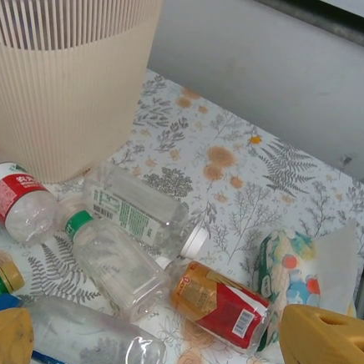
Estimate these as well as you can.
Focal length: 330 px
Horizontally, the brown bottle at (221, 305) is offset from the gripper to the right.
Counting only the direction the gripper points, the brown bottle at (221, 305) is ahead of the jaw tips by 17.5 centimeters.
